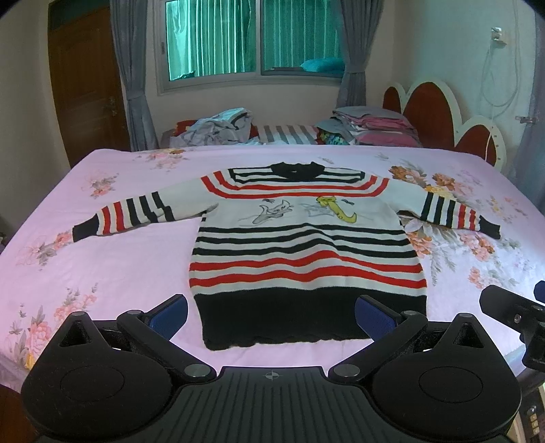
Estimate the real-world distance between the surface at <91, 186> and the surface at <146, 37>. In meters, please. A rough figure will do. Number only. 1.74
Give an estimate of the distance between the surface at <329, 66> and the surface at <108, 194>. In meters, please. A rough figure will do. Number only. 2.25
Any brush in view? no
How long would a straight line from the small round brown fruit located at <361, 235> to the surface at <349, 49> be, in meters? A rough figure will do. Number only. small round brown fruit not visible
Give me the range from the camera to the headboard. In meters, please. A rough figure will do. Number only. 1.32
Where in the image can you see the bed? <102, 273>
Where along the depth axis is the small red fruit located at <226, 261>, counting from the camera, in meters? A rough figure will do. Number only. small red fruit not found
